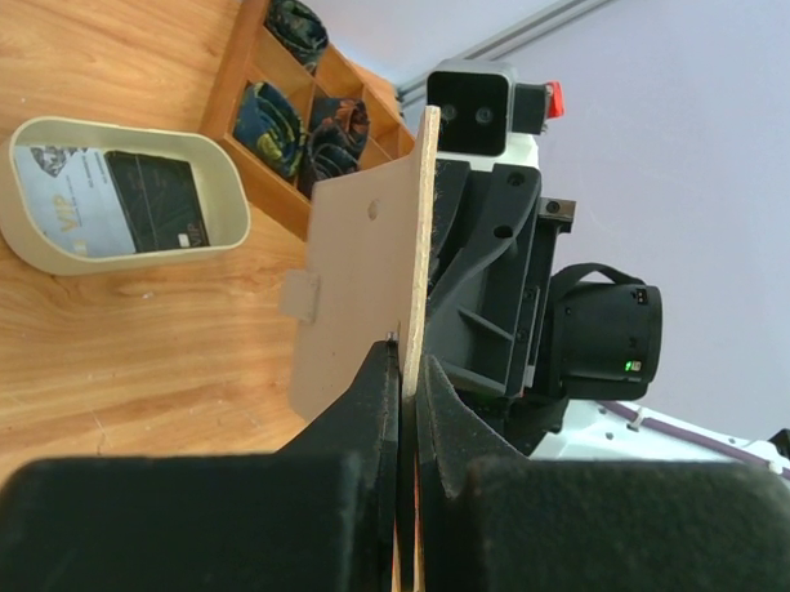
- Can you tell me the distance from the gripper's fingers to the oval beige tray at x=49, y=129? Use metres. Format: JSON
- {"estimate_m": 0.364}
